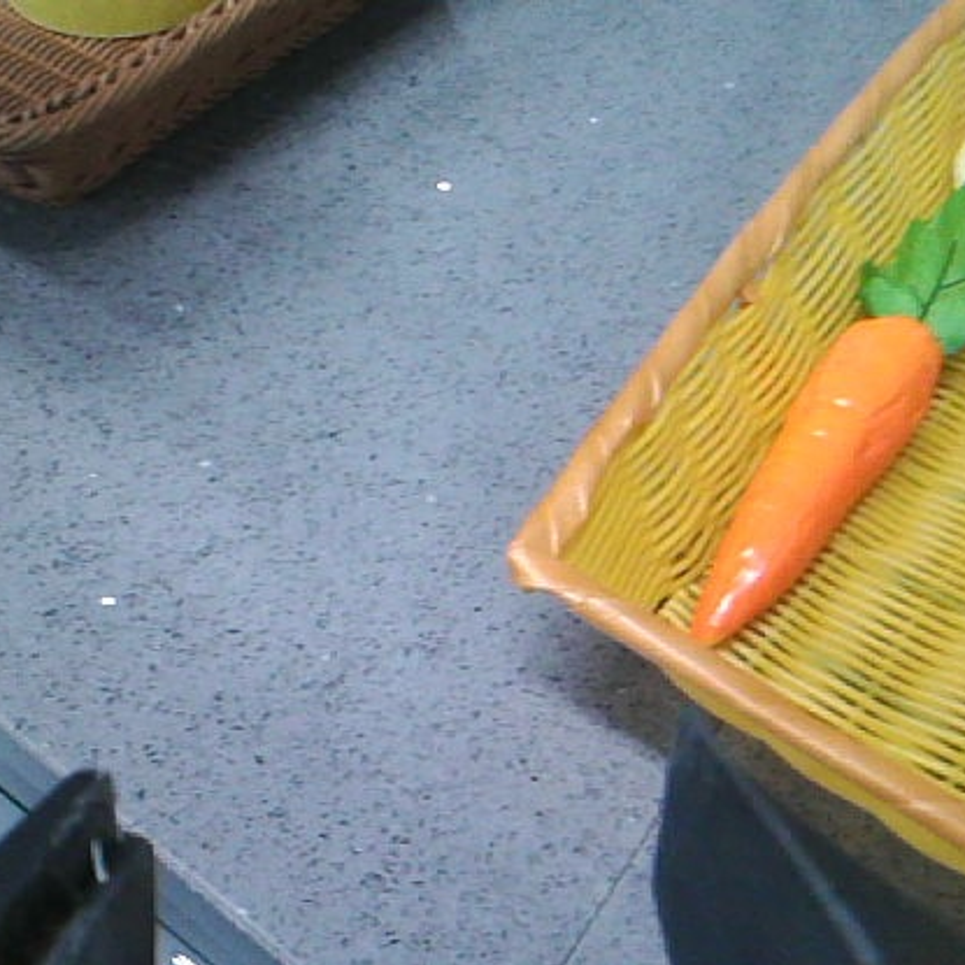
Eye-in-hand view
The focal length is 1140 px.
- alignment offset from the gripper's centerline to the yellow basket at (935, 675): 0.166 m right, then 0.093 m down.
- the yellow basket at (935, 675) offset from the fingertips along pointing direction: 0.217 m.
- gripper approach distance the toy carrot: 0.262 m.
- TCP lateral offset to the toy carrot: 0.150 m right.
